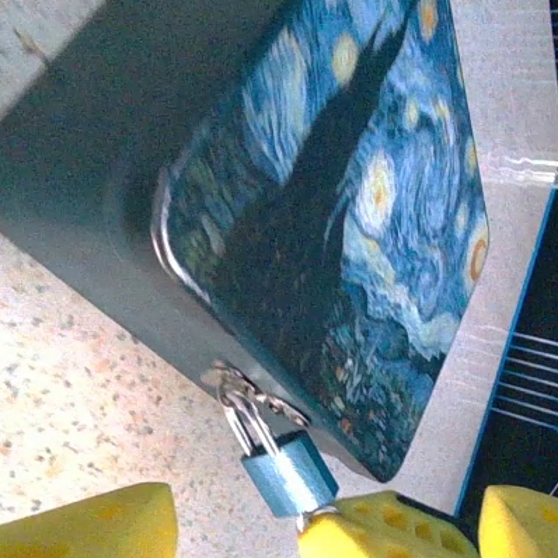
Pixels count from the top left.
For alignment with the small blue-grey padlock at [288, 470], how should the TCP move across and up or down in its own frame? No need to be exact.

0.01 meters left, 0.05 meters down

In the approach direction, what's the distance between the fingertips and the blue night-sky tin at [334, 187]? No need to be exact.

0.07 meters

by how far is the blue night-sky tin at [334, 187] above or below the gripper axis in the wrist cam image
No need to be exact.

0.04 meters up

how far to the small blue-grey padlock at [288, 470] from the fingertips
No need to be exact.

0.08 meters

